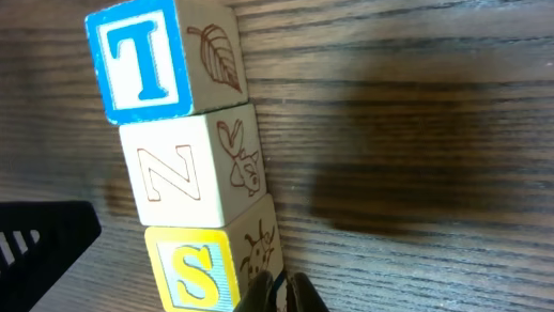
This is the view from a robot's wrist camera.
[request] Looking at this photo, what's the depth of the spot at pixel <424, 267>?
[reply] About 0.104 meters.
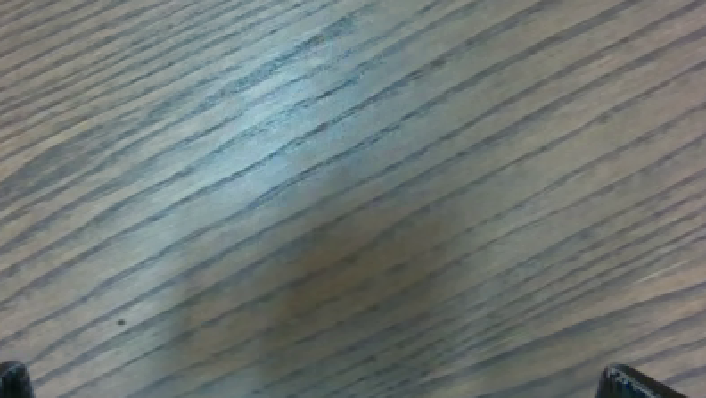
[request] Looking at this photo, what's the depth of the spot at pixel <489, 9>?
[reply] About 0.190 meters.
